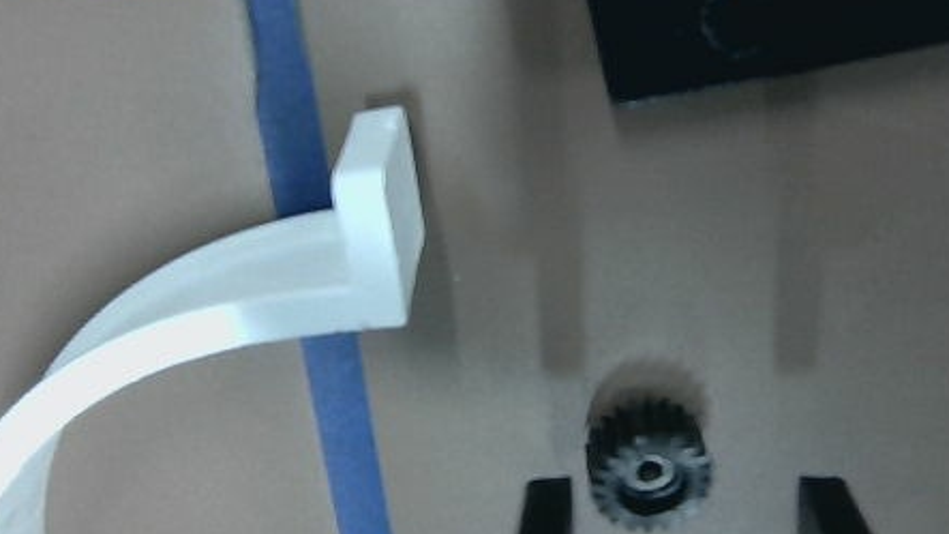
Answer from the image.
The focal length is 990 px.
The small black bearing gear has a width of 2 cm.
